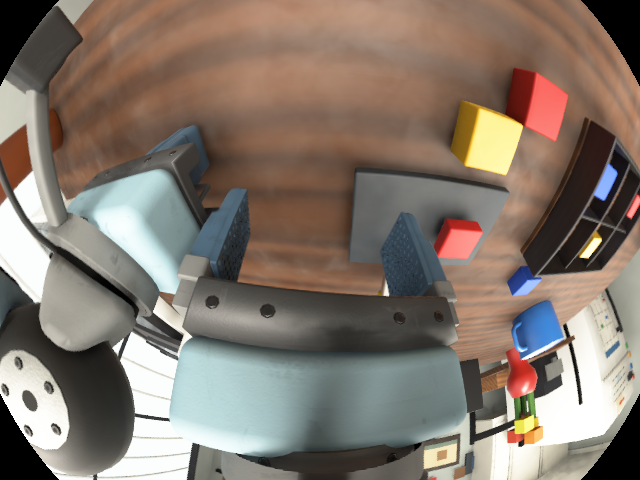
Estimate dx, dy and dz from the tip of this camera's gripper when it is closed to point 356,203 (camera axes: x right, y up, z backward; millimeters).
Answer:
(27, 18, -30)

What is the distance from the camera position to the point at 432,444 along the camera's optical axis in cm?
138.7

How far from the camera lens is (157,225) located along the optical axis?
0.062 m

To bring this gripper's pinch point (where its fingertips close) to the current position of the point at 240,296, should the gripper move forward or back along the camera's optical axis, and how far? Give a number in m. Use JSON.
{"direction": "back", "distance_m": 0.069}

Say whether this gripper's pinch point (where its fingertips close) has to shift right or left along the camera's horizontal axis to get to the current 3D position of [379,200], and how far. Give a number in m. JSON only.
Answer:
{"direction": "right", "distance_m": 0.044}

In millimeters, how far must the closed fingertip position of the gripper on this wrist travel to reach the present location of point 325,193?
47

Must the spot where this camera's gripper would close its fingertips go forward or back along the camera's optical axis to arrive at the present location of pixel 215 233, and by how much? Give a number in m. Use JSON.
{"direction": "back", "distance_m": 0.046}

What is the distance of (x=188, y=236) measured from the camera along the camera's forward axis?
8.2 cm

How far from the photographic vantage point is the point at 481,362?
69.3cm

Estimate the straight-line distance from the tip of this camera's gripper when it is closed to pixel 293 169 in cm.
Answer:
5.5

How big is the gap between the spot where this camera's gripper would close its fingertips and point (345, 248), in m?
0.088

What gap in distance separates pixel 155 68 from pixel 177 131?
0.062 m

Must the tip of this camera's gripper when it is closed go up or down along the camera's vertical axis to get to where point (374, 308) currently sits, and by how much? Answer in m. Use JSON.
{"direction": "down", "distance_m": 0.033}

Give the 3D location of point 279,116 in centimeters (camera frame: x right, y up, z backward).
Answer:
(-2.7, 8.4, -12.7)

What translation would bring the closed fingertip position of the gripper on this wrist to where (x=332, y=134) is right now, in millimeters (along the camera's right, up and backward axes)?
(7, 61, -2)

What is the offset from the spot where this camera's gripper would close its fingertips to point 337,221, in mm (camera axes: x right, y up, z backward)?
(14, 6, -58)

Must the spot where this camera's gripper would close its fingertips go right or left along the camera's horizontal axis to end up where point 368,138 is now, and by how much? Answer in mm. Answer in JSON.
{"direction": "right", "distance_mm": 32}

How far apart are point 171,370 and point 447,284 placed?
1897 mm

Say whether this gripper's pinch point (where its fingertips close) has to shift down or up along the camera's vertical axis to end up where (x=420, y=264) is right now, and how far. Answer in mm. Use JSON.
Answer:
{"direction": "down", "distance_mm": 22}

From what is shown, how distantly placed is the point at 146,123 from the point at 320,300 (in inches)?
8.12
